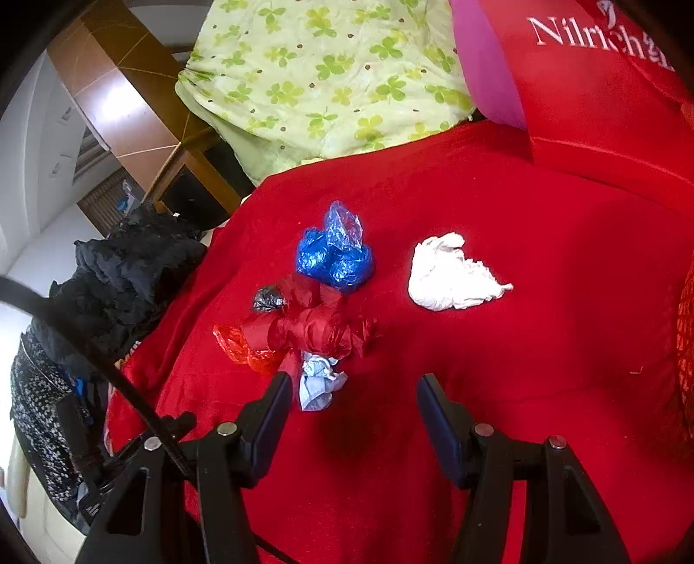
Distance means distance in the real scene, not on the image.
Input: Let me check the distance from point (243, 115) to point (208, 258).
Output: 56.2cm
Input: What is the depth value of point (368, 468)?
Output: 15.8cm
Input: What is the depth value of the red blanket at pixel (542, 347)?
Output: 14.4cm
